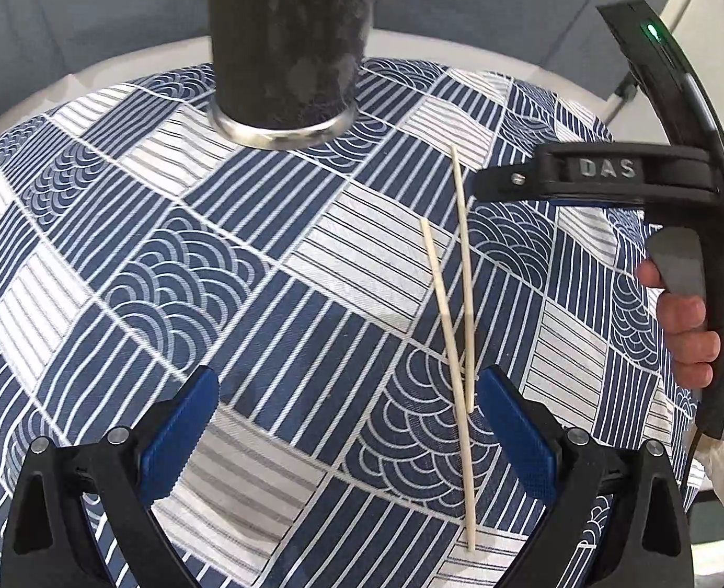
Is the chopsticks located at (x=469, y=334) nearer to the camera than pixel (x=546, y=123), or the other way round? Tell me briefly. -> The chopsticks located at (x=469, y=334), I think.
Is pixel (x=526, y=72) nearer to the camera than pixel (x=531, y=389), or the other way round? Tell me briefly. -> Pixel (x=531, y=389), I think.
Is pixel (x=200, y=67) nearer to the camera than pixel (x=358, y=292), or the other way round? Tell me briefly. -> Pixel (x=358, y=292), I think.
